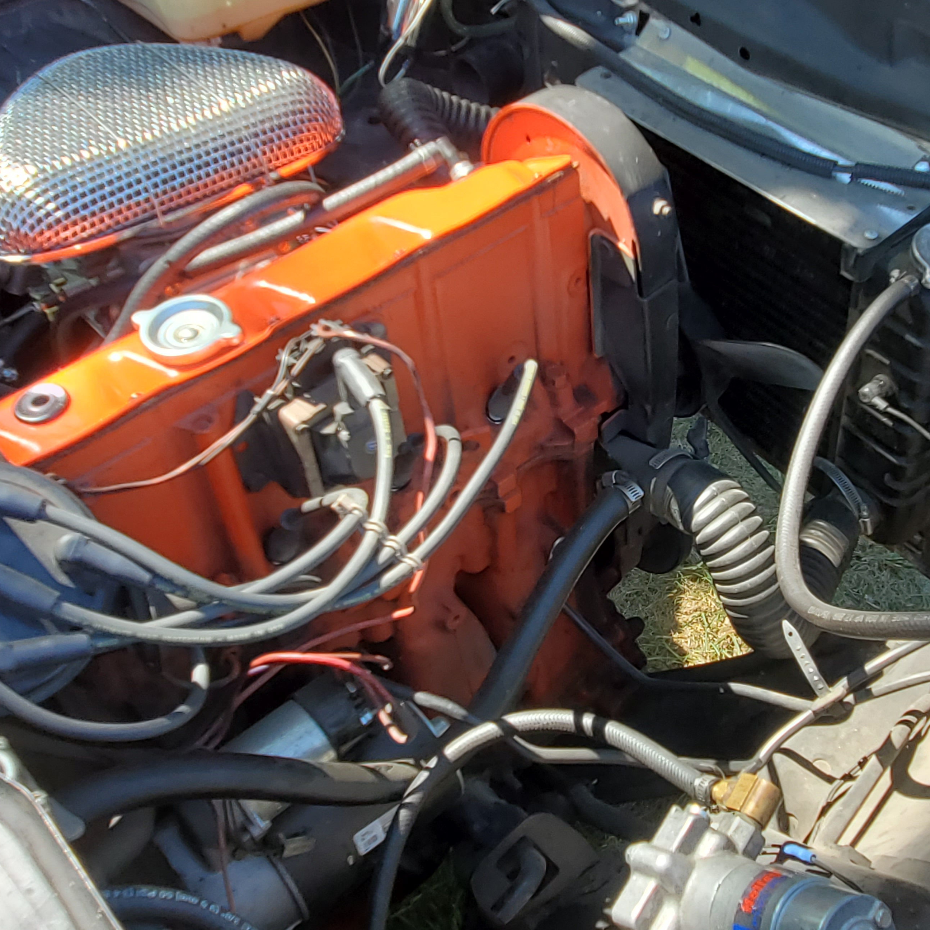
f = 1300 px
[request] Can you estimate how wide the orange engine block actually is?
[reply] ~0.410 m
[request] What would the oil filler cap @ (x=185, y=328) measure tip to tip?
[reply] ~0.064 m
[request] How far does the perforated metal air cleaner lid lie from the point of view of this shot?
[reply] ~0.872 m
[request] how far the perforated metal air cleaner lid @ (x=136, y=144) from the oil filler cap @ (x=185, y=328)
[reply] ~0.146 m
